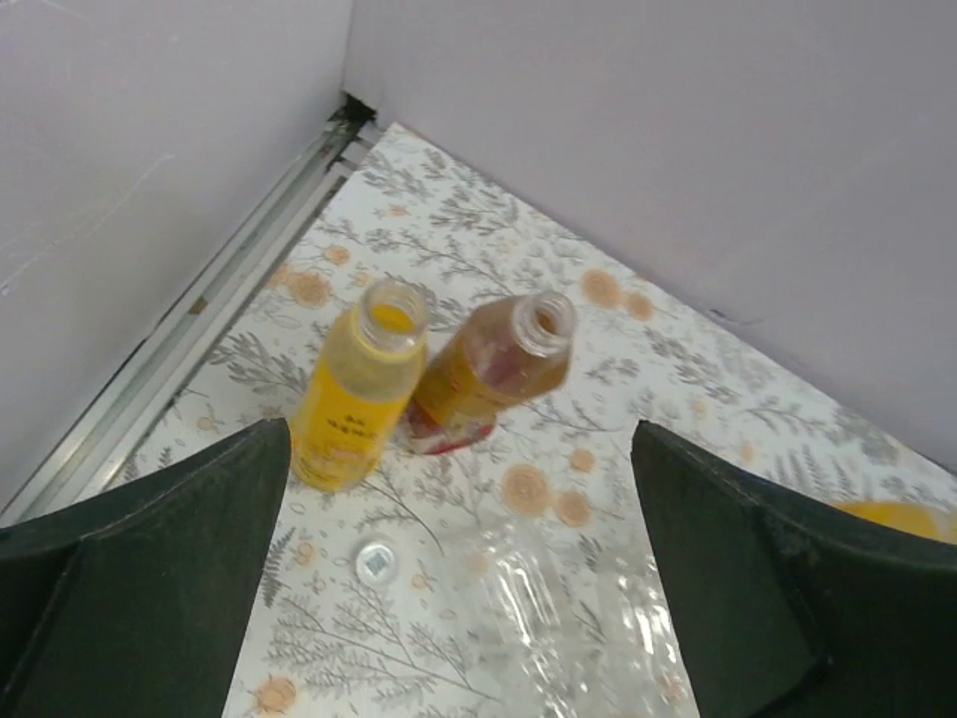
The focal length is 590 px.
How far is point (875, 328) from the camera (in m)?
0.502
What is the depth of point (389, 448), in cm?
42.0
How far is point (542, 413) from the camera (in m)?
0.467
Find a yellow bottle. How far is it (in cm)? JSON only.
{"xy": [370, 365], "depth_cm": 22.8}
